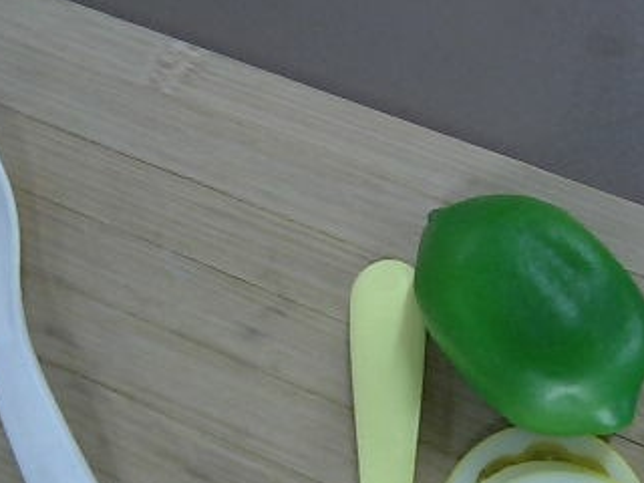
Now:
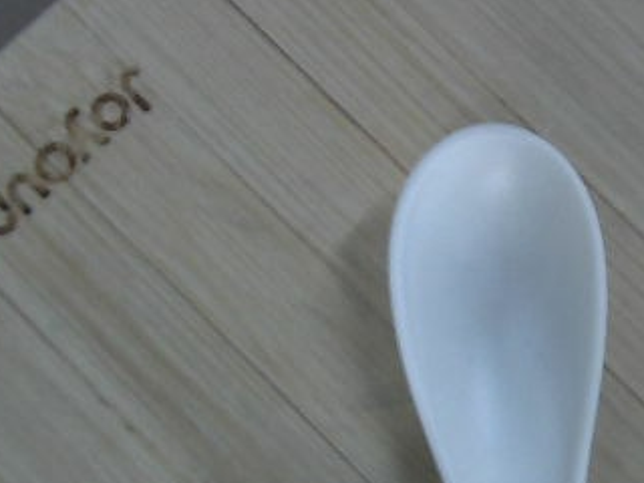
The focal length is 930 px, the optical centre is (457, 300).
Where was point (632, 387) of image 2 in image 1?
[56, 200]
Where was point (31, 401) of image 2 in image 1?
out of view
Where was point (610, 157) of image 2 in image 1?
[13, 88]
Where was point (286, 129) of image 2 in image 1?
out of view
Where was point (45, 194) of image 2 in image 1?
out of view
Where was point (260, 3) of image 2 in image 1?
out of view
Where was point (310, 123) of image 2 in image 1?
out of view
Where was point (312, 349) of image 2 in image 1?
out of view
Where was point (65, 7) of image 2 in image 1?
out of view
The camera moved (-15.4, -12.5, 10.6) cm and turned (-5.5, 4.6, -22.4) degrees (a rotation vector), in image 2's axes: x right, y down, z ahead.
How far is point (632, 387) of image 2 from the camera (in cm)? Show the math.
Match in image 1: (56, 200)
Lens distortion: small
Without the rotation = (56, 200) rotated by (5.5, -4.6, 22.4) degrees = (47, -65)
Parallax in x = 47 - 632 = -585 px
Pixels from centre = 47 - 457 = -410 px
Depth = (focal length * move right - pixels from centre * move ahead) / parallax = (930 * (-15.4) - (-410) * 10.6) / (-585) = (-14322 - (-4346)) / (-585) = -9976 / (-585) = 17.1 cm
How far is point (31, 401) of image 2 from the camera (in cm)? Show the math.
Match in image 1: out of view, so can't triangulate
Depth ≈ 16.8 cm
